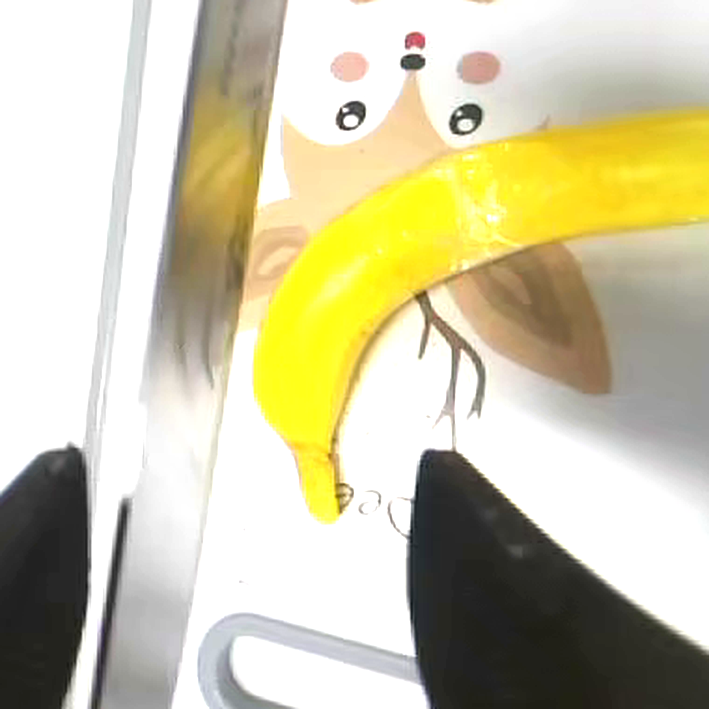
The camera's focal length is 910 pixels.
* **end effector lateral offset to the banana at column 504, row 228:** Right: 8 centimeters
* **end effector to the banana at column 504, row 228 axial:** 15 centimeters
